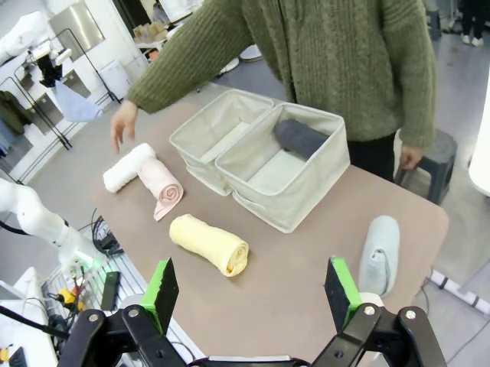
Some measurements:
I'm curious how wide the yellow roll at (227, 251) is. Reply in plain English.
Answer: In reality, the yellow roll at (227, 251) is 7.5 cm wide.
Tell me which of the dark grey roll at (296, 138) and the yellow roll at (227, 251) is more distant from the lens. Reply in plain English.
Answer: Looking at the dark grey roll at (296, 138) and the yellow roll at (227, 251), the one further back is the dark grey roll.
